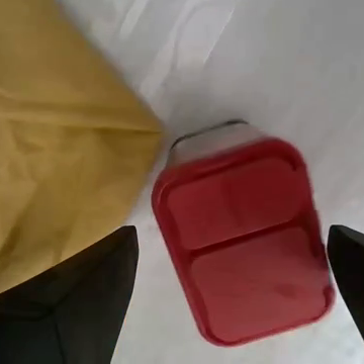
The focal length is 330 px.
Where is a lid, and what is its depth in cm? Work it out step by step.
Position in the image: (240, 238)
Opposite edges: (175, 265), (318, 220)
Apparent size = √((318 − 175)² + (265 − 220)²) = 150 px
Actual size ≈ 4.8 cm
Depth = focal length × actual size / apparent size = 330 × 4.8 / 150 = 10.6 cm
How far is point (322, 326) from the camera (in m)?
0.210
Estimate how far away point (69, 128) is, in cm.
15.8
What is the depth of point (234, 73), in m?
0.171
